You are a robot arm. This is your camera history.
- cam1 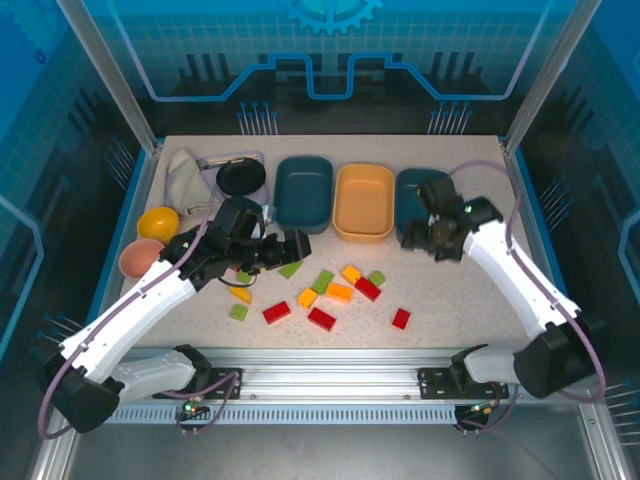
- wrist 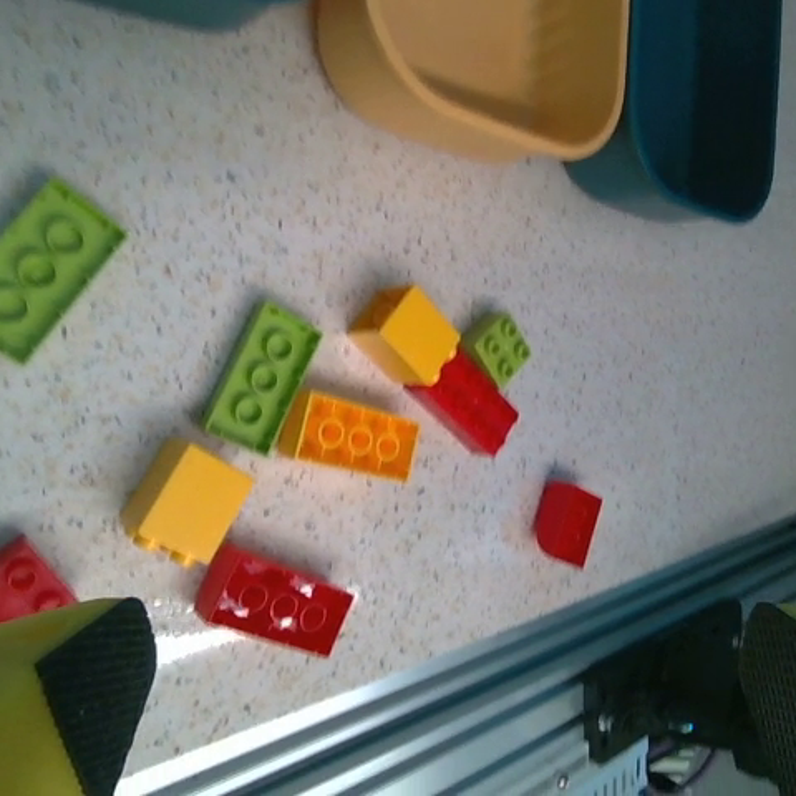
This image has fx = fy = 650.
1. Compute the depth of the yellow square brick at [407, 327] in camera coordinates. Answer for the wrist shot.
30.8 cm
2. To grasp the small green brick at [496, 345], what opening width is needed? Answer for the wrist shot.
3.6 cm
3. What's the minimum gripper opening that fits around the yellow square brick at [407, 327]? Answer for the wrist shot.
4.9 cm
